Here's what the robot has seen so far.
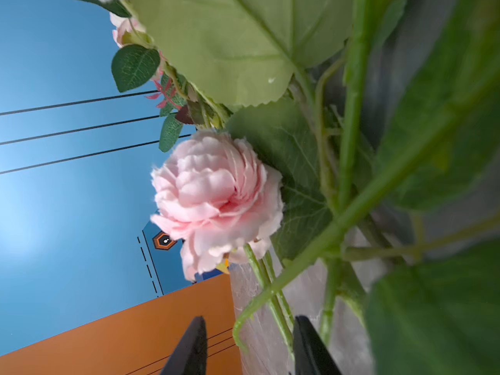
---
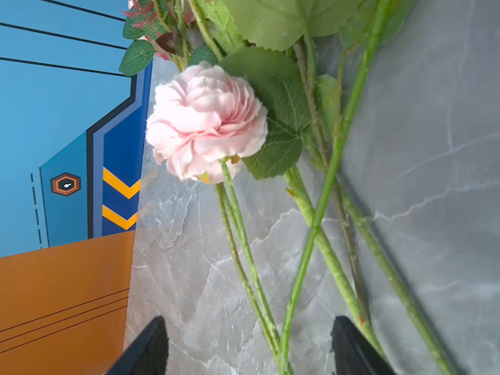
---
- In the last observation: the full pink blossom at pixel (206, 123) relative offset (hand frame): 2 centimeters left; 5 centimeters up; 7 centimeters forward.
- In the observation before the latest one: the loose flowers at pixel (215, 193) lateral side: Left.
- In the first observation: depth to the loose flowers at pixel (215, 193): 11 centimeters.
